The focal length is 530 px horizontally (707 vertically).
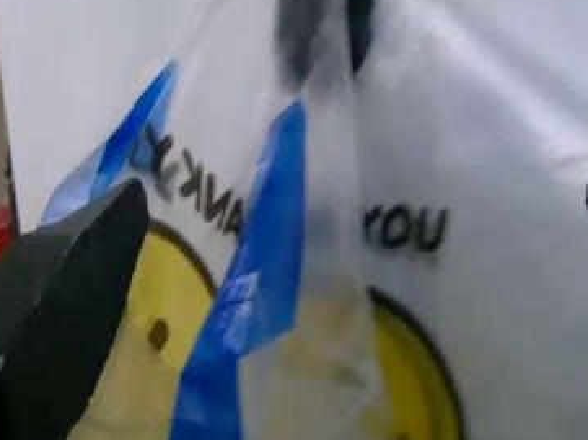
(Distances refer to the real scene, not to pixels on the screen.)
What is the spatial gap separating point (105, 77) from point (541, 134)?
1.560 ft

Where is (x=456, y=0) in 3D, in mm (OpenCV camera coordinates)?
(82, -82, 257)

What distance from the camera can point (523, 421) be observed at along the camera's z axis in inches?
9.41

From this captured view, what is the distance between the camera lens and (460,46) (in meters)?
0.25

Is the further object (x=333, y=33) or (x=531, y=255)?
(x=333, y=33)

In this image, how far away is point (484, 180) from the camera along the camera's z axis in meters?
0.24

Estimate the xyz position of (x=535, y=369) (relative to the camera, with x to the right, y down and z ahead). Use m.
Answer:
(0.107, 0.049, 0.232)

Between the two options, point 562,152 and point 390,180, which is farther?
point 390,180

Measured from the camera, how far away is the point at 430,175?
257mm

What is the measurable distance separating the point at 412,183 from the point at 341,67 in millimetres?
62

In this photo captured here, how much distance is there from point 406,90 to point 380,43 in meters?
0.02

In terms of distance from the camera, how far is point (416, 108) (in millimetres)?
260

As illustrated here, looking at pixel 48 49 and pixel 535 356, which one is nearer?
pixel 535 356

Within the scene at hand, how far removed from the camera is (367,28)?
27.3cm

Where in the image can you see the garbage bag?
(280,268)

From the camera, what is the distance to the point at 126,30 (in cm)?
52.2

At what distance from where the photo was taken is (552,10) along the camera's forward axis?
0.743ft

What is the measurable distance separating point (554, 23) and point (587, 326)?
0.10 metres
